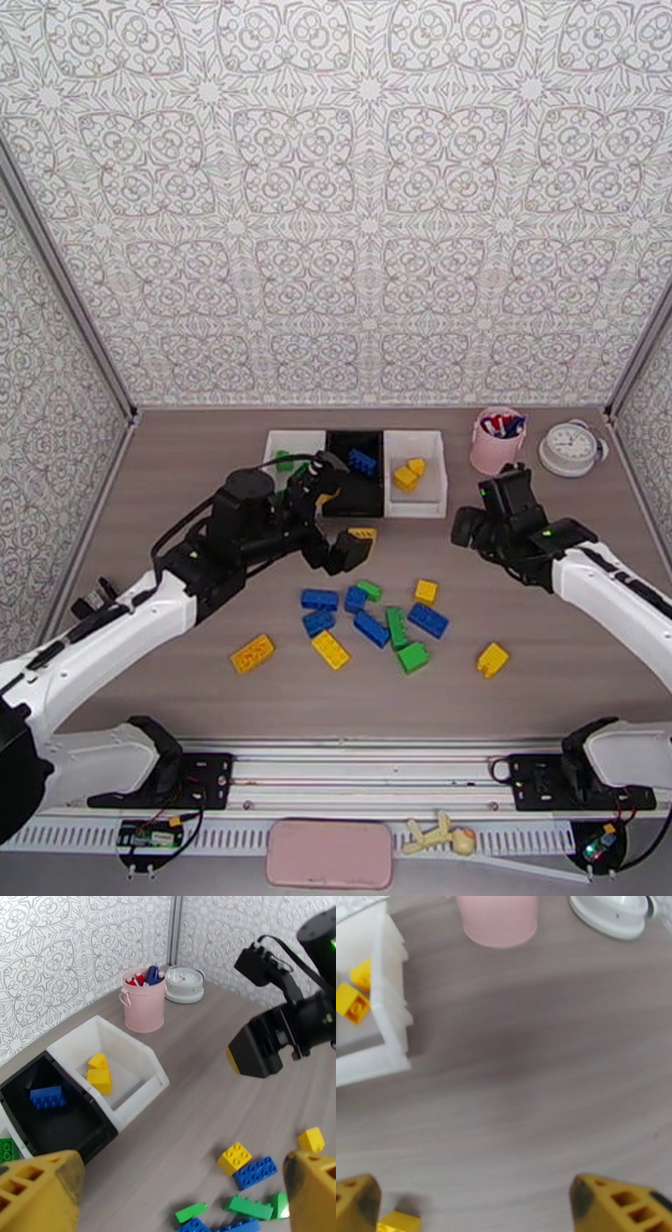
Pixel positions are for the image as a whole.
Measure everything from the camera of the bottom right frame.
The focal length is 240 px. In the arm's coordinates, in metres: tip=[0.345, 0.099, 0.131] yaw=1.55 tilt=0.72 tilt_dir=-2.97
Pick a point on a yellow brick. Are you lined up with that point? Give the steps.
Yellow brick: at (398, 1229)
Going straight down, the gripper lands at: (503, 1157)
Offset right in the image ≈ -0.089 m
Offset up in the image ≈ -0.069 m
Image right, in the arm's axes = (cos(yaw), sin(yaw)) = (cos(1.55), sin(1.55)) = (0.021, 1.000)
Image up, in the arm's axes = (-sin(yaw), cos(yaw)) = (-1.000, 0.021)
Move = offset right × image right + offset up × image up = -0.089 × (0.021, 1.000) + (-0.069) × (-1.000, 0.021) = (0.067, -0.090) m
New position = tip + move = (0.345, 0.099) + (0.067, -0.090) = (0.412, 0.009) m
Distance to move = √(0.067² + (-0.090)²) = 0.112 m
Lined up (within 0.02 m)? 0.112 ≥ 0.02, so no
